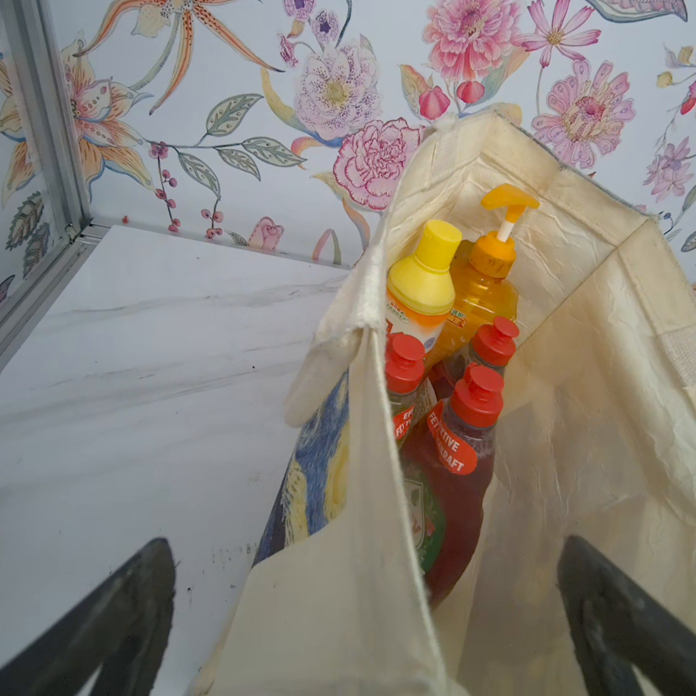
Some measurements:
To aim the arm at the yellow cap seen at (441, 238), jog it 50 mm to the right and 25 mm up.
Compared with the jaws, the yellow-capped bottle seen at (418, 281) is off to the right.
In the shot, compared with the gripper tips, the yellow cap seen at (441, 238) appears higher.
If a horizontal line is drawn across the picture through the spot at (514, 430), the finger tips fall below it.
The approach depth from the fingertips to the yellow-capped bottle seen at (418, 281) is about 208 mm.
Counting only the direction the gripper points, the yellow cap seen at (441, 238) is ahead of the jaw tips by 205 mm.
